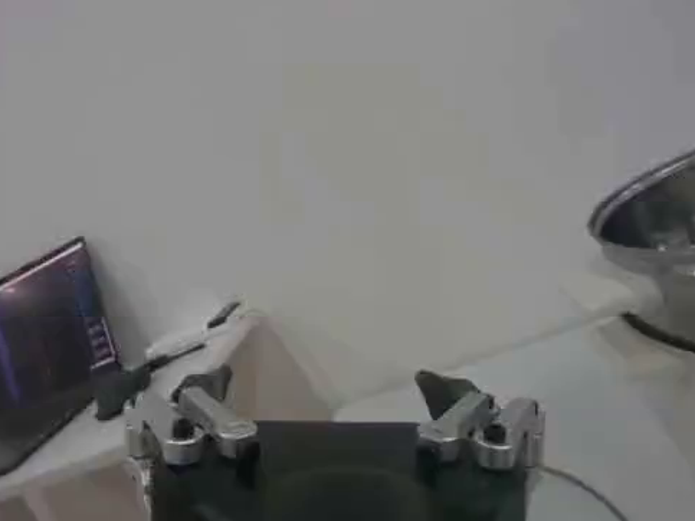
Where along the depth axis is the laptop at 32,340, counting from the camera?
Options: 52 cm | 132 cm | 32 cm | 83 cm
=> 83 cm
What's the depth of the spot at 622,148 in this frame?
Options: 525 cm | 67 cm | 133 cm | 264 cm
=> 67 cm
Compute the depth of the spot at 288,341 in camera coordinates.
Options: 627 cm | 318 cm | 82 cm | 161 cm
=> 82 cm
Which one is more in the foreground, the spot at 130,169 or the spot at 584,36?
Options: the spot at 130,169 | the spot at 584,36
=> the spot at 584,36
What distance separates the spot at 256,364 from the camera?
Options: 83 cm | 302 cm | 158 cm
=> 83 cm
